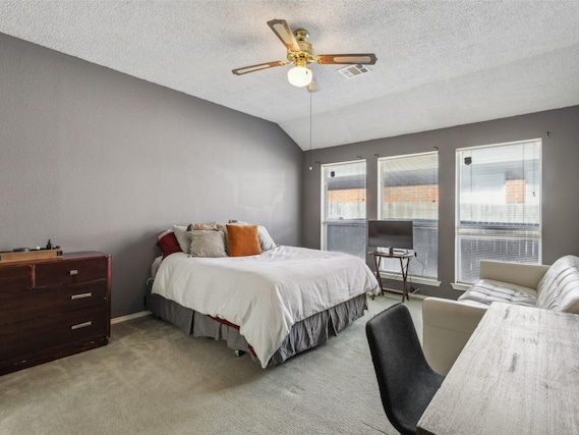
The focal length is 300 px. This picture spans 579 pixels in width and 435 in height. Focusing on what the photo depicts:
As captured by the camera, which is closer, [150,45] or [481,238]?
[150,45]

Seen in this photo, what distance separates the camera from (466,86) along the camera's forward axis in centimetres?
347

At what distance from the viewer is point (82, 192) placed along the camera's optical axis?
327 cm

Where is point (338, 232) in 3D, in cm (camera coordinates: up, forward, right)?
(-28, 559, 91)

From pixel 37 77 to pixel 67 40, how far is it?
479mm

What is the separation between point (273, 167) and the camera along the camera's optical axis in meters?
5.29

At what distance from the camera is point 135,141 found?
366 cm

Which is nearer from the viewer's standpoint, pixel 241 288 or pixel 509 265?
pixel 241 288

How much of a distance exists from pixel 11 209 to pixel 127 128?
137cm

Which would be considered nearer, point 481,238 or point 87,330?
point 87,330

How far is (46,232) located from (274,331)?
247cm

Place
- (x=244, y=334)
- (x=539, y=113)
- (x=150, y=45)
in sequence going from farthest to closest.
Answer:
(x=539, y=113) → (x=150, y=45) → (x=244, y=334)

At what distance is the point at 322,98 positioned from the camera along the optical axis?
4.13 m

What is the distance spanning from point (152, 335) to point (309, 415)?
2.00m

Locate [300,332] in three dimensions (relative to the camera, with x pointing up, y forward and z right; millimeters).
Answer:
(-1003, 2640, 102)

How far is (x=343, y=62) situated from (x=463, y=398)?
8.06ft

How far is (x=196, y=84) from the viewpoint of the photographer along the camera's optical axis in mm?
3754

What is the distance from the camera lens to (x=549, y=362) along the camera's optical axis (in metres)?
0.98

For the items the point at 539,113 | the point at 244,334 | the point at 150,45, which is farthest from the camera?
the point at 539,113

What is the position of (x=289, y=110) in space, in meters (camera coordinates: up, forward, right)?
(1.65, 4.68, 0.01)

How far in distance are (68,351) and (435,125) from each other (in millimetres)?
4968

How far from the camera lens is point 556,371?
92 centimetres

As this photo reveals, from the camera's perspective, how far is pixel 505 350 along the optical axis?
1062mm
